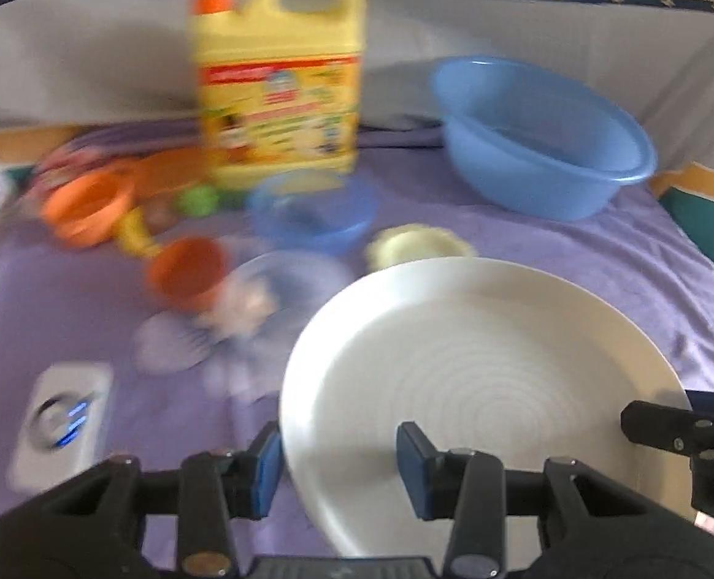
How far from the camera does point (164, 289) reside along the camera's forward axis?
1.073ft

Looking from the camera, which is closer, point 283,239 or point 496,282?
point 496,282

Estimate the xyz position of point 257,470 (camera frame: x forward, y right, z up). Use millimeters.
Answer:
(101, -24, -43)

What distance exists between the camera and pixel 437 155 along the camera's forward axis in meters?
0.541

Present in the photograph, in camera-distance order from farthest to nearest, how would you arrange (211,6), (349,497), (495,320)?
(211,6) > (495,320) > (349,497)

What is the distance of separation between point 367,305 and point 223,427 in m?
0.147

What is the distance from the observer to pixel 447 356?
0.188 meters

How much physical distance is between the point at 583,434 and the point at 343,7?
14.81 inches

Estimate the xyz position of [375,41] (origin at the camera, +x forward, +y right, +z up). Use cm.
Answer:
(49.9, 2.5, 30.6)

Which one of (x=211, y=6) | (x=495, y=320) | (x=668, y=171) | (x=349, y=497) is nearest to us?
(x=349, y=497)

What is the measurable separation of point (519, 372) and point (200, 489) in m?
0.148

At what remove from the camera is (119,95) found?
439 mm

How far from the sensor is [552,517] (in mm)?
77

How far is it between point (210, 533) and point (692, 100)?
2.586ft

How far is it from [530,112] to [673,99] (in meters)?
0.258

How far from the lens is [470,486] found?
8.5 cm

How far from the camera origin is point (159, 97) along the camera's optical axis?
1.487ft

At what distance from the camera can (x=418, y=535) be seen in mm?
138

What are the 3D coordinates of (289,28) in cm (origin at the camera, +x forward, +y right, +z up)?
(34.1, -5.5, 22.5)

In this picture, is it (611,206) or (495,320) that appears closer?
(495,320)

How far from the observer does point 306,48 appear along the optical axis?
355 mm

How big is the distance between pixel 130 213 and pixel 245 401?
0.770 feet

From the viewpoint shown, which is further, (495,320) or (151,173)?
(151,173)
